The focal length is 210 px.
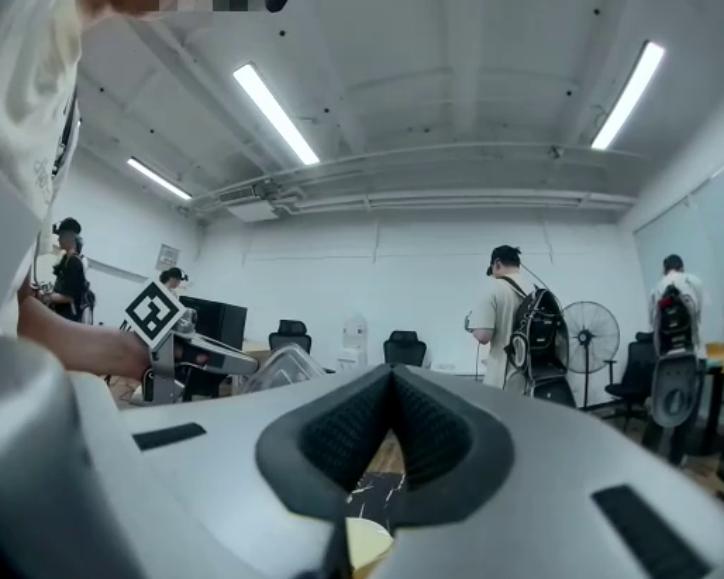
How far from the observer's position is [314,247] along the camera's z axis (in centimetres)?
330.2

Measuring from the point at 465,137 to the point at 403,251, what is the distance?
1.885 m

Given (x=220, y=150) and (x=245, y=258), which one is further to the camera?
(x=245, y=258)

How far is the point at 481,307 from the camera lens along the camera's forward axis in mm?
1030

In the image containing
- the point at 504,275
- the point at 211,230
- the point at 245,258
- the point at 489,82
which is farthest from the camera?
the point at 211,230

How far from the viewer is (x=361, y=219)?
314.6cm

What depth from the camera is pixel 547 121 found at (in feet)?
5.355

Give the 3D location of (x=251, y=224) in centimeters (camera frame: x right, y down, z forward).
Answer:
(-221.3, -123.0, 391.8)

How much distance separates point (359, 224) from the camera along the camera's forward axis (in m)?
3.127

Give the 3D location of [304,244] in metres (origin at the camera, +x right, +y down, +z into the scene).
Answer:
(-0.933, -0.716, 3.380)

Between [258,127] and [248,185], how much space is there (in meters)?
0.901

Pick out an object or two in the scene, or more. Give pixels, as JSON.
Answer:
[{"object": "dish", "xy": [368, 544]}]

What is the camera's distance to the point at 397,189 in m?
2.845

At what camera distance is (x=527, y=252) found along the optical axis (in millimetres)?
2236

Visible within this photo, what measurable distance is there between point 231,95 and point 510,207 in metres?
3.926

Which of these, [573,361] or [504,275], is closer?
[504,275]

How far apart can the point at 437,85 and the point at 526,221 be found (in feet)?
6.938

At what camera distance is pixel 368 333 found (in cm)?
274.7
